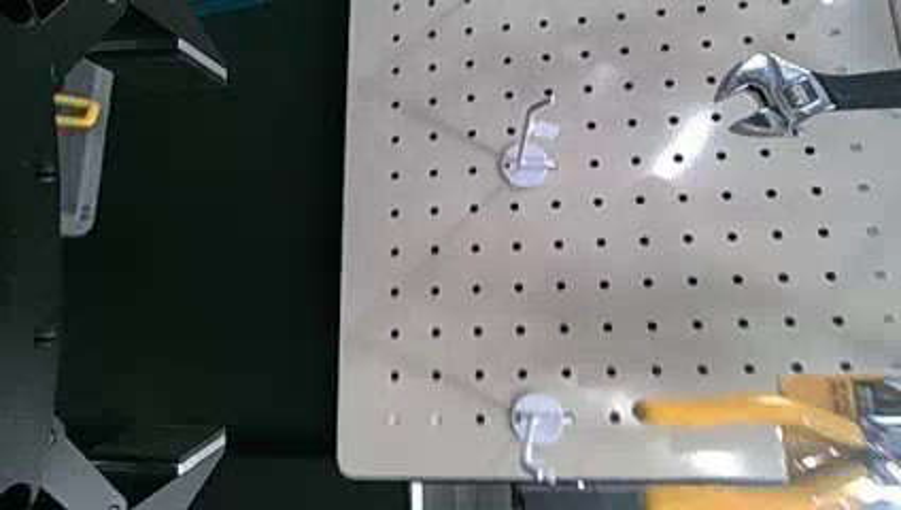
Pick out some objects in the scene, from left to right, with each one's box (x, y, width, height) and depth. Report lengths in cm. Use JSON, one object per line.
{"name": "yellow pliers", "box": [53, 94, 47, 36], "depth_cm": 25.1}
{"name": "beige pegboard", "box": [338, 0, 563, 480], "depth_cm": 32.5}
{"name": "white pegboard hook", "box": [502, 96, 57, 91], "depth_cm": 32.7}
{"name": "white pegboard hook", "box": [510, 393, 62, 91], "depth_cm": 29.6}
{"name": "adjustable wrench", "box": [714, 53, 187, 83], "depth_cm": 22.9}

